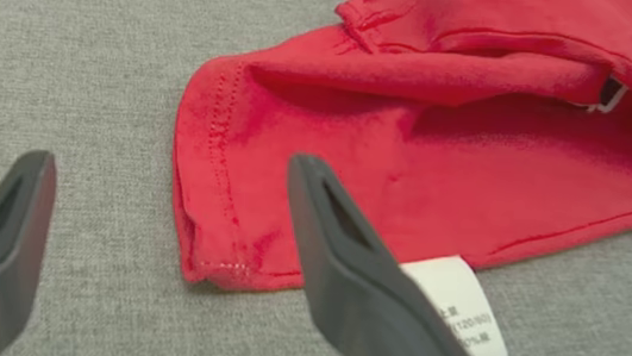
- camera depth of the spot at (561,48): 9 in
- camera depth of the spot at (81,91): 8 in
- camera depth of the spot at (276,11): 11 in
- camera depth of the spot at (314,266): 4 in
- camera depth of the spot at (268,156): 8 in
- camera depth of the spot at (557,181): 9 in
- 3D dist the spot at (561,48) to the spot at (514,333): 4 in
- d(the spot at (268,156), the spot at (557,181)): 4 in
